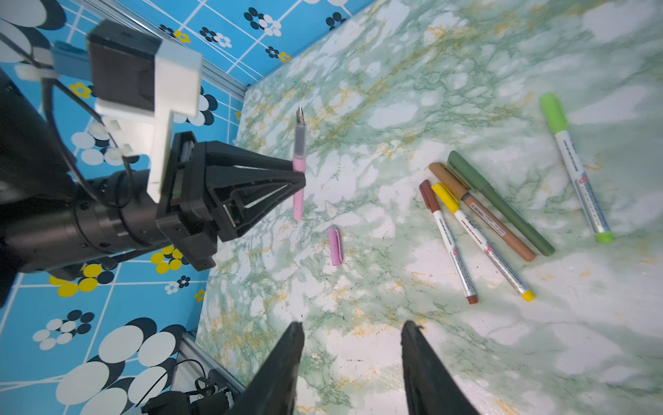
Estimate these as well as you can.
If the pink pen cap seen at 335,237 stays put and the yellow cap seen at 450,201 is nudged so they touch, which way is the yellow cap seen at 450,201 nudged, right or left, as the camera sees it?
Left
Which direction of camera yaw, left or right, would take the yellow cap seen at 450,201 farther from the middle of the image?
Left
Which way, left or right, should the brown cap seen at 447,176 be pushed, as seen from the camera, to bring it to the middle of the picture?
Left
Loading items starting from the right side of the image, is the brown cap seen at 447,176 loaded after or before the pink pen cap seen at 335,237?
Before
